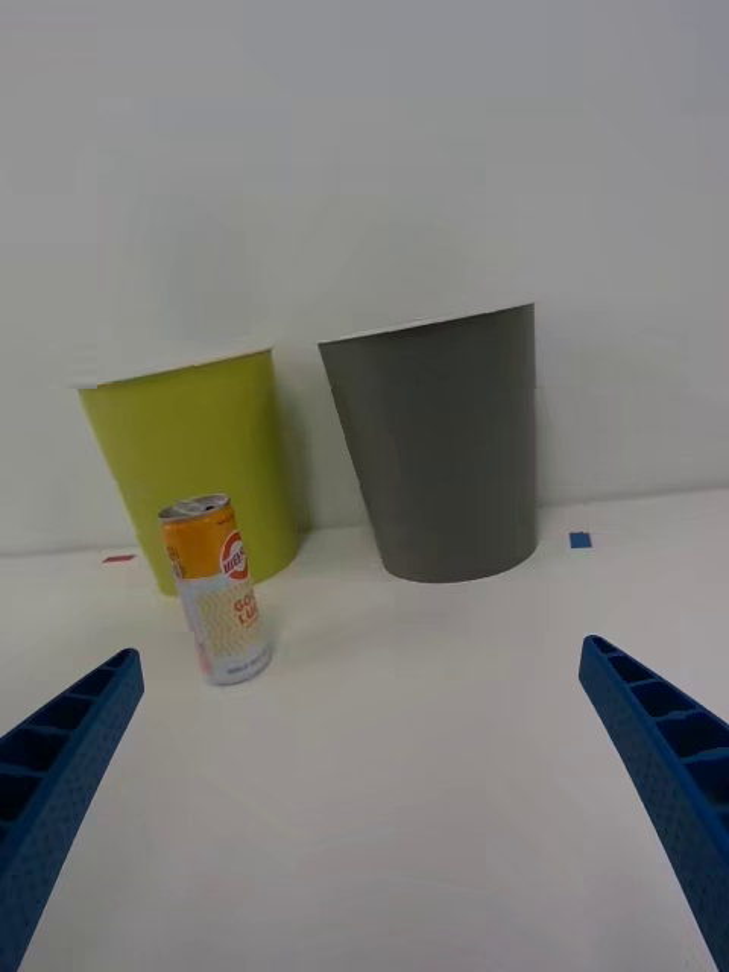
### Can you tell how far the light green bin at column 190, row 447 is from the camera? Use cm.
Estimated at 55.1 cm.

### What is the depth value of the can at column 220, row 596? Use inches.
16.4 in or so.

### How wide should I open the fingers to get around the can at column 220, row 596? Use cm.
Just about 5.3 cm.

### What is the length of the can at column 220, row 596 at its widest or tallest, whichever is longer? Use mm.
close to 139 mm

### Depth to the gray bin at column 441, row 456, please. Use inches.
Close to 19.5 in.

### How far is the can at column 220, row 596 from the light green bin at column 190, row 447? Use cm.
Roughly 18.5 cm.

